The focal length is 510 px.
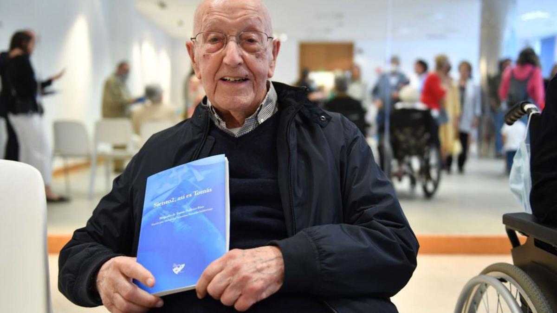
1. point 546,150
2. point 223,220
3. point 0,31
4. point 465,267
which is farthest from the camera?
point 0,31

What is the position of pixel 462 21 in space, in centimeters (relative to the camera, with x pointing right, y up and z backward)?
(161, 119, -450)

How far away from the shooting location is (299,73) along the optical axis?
4.44 m

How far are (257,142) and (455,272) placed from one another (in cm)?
214

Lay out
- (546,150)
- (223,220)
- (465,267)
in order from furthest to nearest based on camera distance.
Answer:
(465,267), (546,150), (223,220)

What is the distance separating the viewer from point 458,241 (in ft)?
11.4

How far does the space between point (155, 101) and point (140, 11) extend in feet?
2.74

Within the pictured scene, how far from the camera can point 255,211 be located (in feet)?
4.14

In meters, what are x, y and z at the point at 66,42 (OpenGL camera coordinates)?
(-1.94, 1.04, -4.68)

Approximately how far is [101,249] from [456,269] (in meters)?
2.44

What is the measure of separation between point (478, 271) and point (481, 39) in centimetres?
234

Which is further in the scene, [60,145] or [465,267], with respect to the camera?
[60,145]

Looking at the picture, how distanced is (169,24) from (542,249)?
3659mm

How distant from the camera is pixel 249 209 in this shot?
1.26 meters

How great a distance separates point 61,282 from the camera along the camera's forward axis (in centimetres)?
121

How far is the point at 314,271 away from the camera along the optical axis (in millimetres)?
1063

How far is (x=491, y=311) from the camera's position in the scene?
2.26 m

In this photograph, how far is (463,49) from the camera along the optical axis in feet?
15.0

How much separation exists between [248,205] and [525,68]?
3.90 meters

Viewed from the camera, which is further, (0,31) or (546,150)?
(0,31)

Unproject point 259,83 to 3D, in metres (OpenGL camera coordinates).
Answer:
(-0.05, 0.19, -1.36)

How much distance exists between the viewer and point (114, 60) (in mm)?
4633
